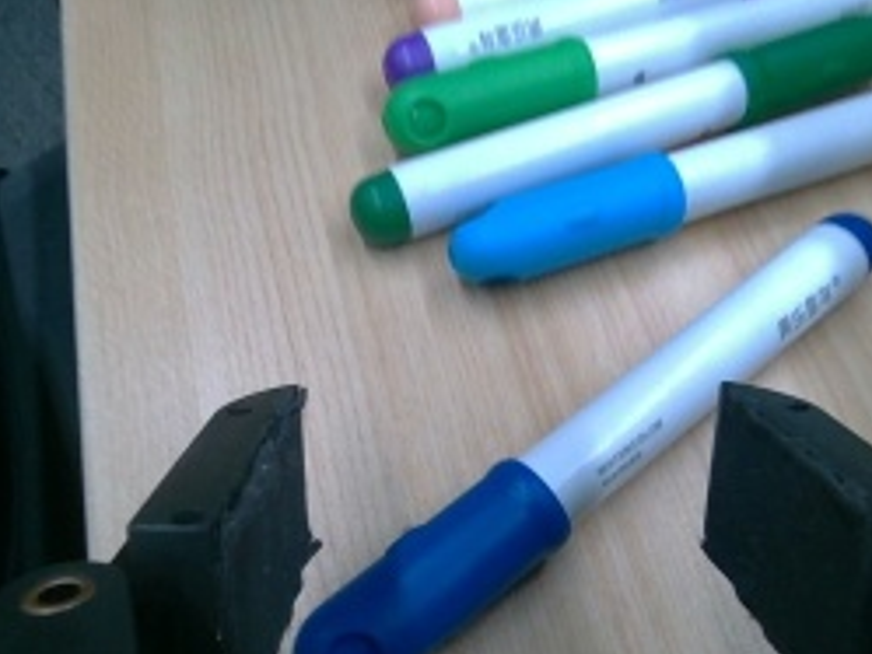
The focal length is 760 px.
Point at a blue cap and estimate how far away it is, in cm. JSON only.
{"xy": [464, 557], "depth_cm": 11.6}
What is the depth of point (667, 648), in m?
0.13
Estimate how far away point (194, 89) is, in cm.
18.3
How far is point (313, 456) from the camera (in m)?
0.14
